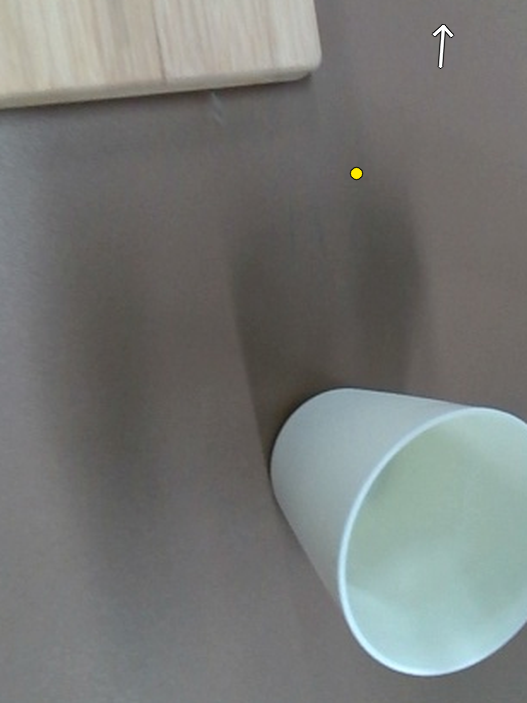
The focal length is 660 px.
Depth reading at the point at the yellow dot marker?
~9.6 inches
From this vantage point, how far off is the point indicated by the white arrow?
~9.7 inches
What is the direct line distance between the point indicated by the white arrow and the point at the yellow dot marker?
~2.8 inches
